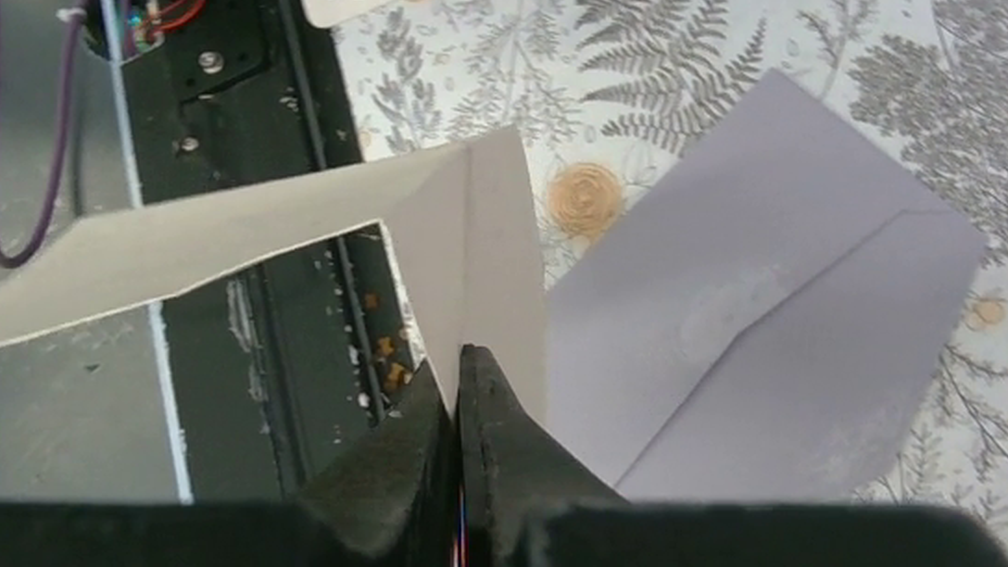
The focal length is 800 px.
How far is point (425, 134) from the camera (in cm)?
46.1
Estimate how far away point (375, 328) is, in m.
0.455
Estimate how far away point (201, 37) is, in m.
0.518
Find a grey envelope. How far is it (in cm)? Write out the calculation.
Location: (755, 312)
Edges: (623, 219), (901, 443)
Apparent size = sqrt((901 - 623)**2 + (443 - 219)**2) = 357 px
Physical size ~ 16.3 cm
Distance from the camera = focal length * physical size / apparent size = 800 * 16.3 / 357 = 36.5 cm
